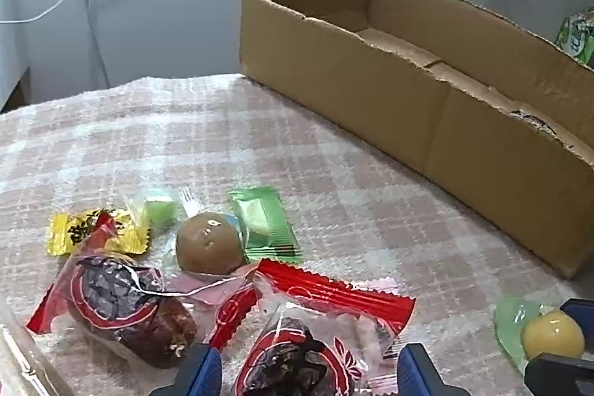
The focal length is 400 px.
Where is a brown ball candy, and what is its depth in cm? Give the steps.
Pixel: (209, 244)
Edges: (175, 255), (241, 236)
Apparent size = sqrt((241 - 175)^2 + (255 - 236)^2) = 69 px
Real size ≈ 2.7 cm
Distance = focal length * real size / apparent size = 400 * 2.7 / 69 = 15.7 cm
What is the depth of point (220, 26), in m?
0.571
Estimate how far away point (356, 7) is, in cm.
30.9
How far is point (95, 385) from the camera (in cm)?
12.2
